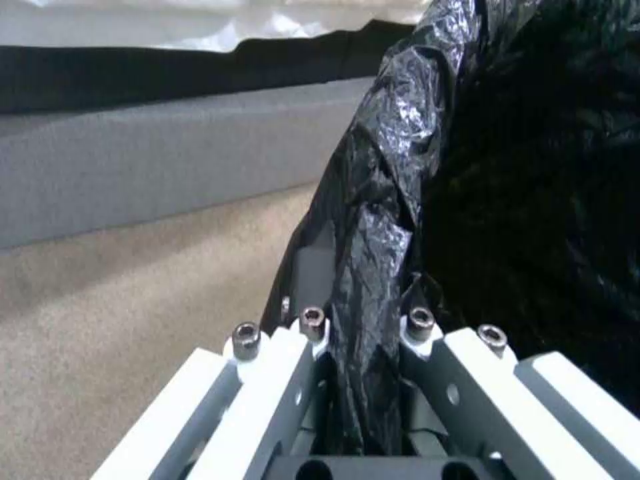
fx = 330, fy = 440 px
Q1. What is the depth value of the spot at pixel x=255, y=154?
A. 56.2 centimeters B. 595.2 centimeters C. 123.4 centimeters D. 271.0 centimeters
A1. A

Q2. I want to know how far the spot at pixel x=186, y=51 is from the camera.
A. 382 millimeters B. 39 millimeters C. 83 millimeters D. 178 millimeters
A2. A

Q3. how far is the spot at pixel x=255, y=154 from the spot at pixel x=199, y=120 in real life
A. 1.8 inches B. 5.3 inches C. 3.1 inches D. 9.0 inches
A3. B

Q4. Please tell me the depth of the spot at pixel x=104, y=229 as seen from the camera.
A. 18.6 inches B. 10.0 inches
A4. A

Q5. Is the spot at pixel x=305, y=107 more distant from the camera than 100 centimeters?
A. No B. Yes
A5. A

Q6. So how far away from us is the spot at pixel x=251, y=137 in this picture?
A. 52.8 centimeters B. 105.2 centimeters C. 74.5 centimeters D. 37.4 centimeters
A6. A

